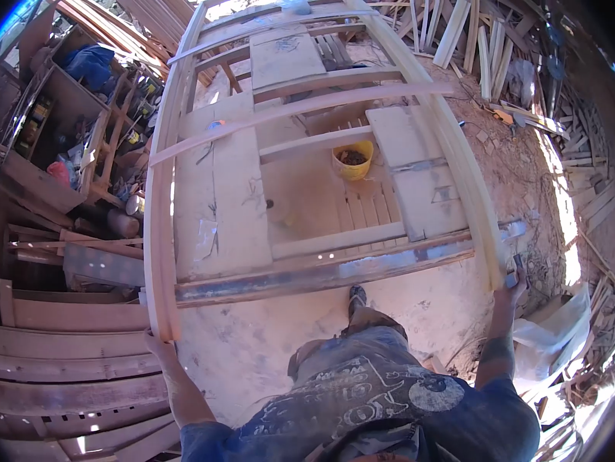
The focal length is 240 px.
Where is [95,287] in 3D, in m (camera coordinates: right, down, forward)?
(-1.549, 0.400, 1.170)

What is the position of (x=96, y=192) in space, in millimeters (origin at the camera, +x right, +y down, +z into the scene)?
(-1575, -307, 1229)

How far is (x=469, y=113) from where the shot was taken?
147.9 centimetres

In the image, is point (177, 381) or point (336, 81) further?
point (336, 81)

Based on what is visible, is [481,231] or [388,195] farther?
[388,195]

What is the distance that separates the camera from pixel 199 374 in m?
1.386

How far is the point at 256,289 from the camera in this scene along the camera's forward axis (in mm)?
604

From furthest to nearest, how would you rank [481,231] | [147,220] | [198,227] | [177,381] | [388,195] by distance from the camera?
[388,195]
[198,227]
[147,220]
[481,231]
[177,381]

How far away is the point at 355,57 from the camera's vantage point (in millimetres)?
1823

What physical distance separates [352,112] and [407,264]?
31.06 inches

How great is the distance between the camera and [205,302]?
0.616 metres

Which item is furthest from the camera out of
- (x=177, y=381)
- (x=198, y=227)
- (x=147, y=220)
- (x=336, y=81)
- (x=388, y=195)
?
(x=388, y=195)

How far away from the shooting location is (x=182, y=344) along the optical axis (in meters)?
1.426

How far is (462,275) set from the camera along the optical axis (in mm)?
1277

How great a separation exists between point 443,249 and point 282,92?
0.806 metres

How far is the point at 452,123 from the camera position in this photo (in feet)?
1.808

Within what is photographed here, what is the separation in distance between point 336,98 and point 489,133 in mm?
1712

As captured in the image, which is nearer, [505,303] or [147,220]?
[505,303]

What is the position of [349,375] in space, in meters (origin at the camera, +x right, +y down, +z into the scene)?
(0.060, 0.203, 0.284)

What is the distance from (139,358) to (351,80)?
2.128 metres

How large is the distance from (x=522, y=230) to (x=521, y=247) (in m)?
1.170

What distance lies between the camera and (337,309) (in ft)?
4.337

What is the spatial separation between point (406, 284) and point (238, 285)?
107.7 centimetres
